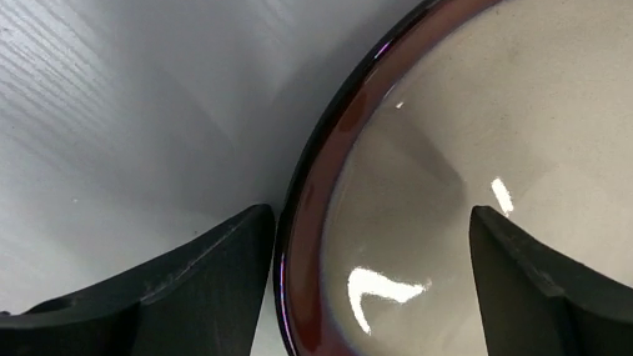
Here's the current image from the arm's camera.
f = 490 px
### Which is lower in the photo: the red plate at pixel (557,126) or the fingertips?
the fingertips

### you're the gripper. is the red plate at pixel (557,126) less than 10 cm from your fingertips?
yes

